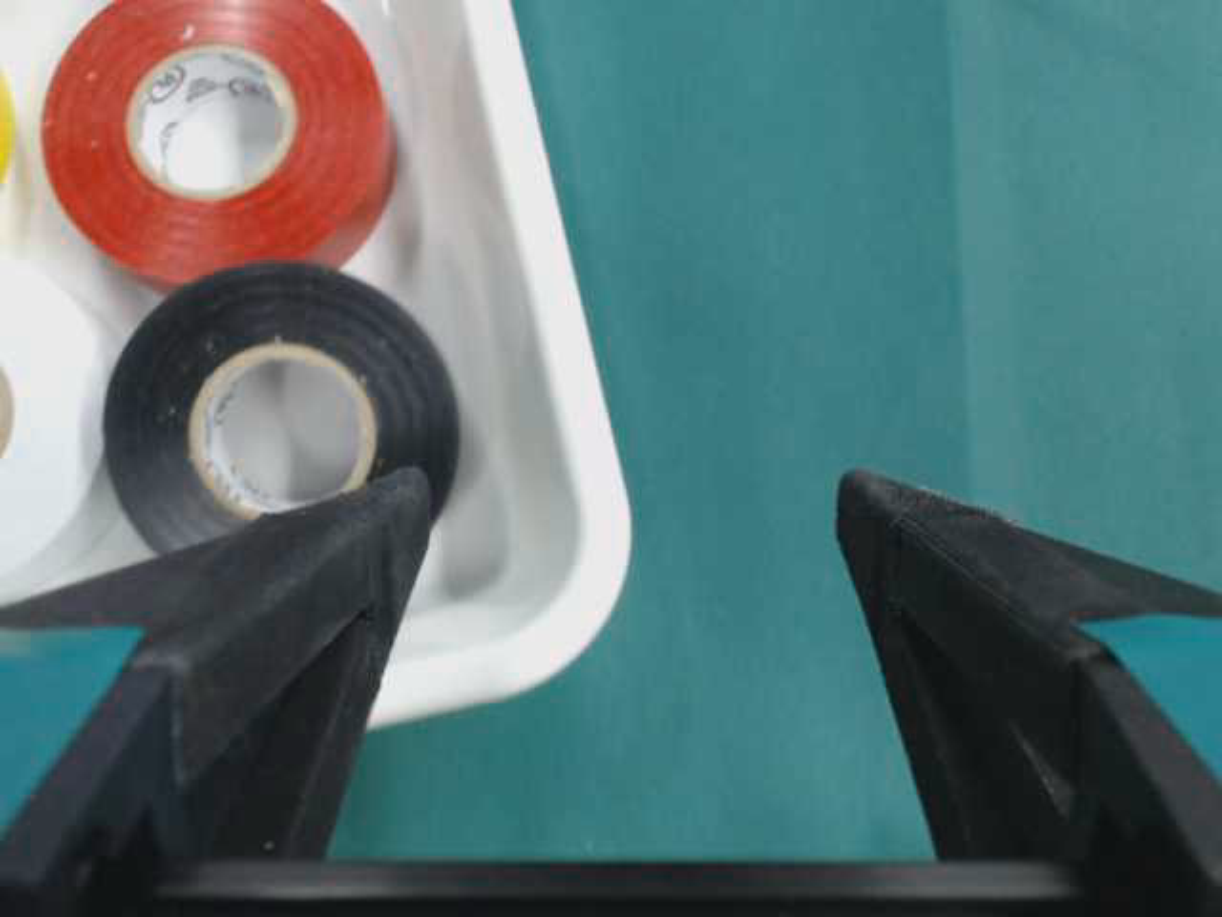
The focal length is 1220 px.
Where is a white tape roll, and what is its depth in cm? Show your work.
Pixel: (58, 354)
Edges: (58, 289), (58, 572)
Size in pixels = 572 - 289 = 283 px
Physical size ≈ 6.0 cm
Depth = focal length · physical size / size in pixels = 1220 · 6.0 / 283 = 25.9 cm
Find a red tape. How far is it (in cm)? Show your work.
Pixel: (316, 209)
Edges: (44, 143), (394, 143)
Size in pixels = 394 - 44 = 350 px
Physical size ≈ 7.5 cm
Depth = focal length · physical size / size in pixels = 1220 · 7.5 / 350 = 26.1 cm
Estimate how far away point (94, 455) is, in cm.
25.0
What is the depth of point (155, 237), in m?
0.26
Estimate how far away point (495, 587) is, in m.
0.26
